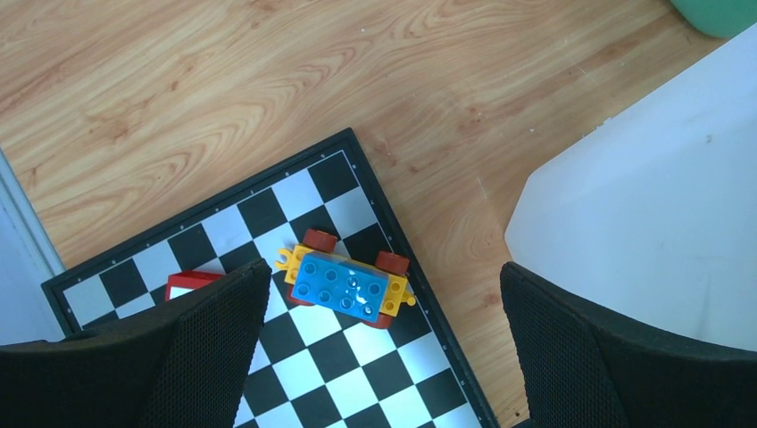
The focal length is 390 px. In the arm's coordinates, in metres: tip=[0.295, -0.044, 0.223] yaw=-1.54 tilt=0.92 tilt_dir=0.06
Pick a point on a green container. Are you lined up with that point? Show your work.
Green container: at (724, 22)
Where the gripper would land if lowered straight down: (393, 248)
Error right in the image ~ 0.286 m
Error up in the image ~ 0.203 m
Image right, in the arm's axes = (cos(yaw), sin(yaw)) = (cos(-1.54), sin(-1.54)) = (0.031, -1.000)
Image up, in the arm's axes = (-sin(yaw), cos(yaw)) = (1.000, 0.031)
Move = error right * image right + error up * image up = 0.286 * (0.031, -1.000) + 0.203 * (1.000, 0.031) = (0.212, -0.280) m
Goal = tip + move = (0.295, -0.044) + (0.212, -0.280) = (0.507, -0.324) m
Distance to move = sqrt(0.212**2 + (-0.280)**2) = 0.351 m
Lined up (within 0.02 m)? 0.351 >= 0.02, so no
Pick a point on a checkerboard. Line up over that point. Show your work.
Checkerboard: at (343, 374)
Where the gripper would land if lowered straight down: (393, 248)
Error right in the image ~ -0.042 m
Error up in the image ~ -0.112 m
Image right, in the arm's axes = (cos(yaw), sin(yaw)) = (cos(-1.54), sin(-1.54)) = (0.031, -1.000)
Image up, in the arm's axes = (-sin(yaw), cos(yaw)) = (1.000, 0.031)
Move = error right * image right + error up * image up = -0.042 * (0.031, -1.000) + (-0.112) * (1.000, 0.031) = (-0.113, 0.039) m
Goal = tip + move = (0.295, -0.044) + (-0.113, 0.039) = (0.182, -0.005) m
Distance to move = sqrt((-0.113)**2 + 0.039**2) = 0.120 m
Lined up before the move (within 0.02 m)? 0.120 >= 0.02, so no
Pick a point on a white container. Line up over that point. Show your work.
White container: at (632, 227)
Where the gripper would land if lowered straight down: (393, 248)
Error right in the image ~ 0.088 m
Error up in the image ~ 0.016 m
Image right, in the arm's axes = (cos(yaw), sin(yaw)) = (cos(-1.54), sin(-1.54)) = (0.031, -1.000)
Image up, in the arm's axes = (-sin(yaw), cos(yaw)) = (1.000, 0.031)
Move = error right * image right + error up * image up = 0.088 * (0.031, -1.000) + 0.016 * (1.000, 0.031) = (0.019, -0.088) m
Goal = tip + move = (0.295, -0.044) + (0.019, -0.088) = (0.314, -0.132) m
Distance to move = sqrt(0.019**2 + (-0.088)**2) = 0.090 m
Lined up before the move (within 0.02 m)? 0.090 >= 0.02, so no
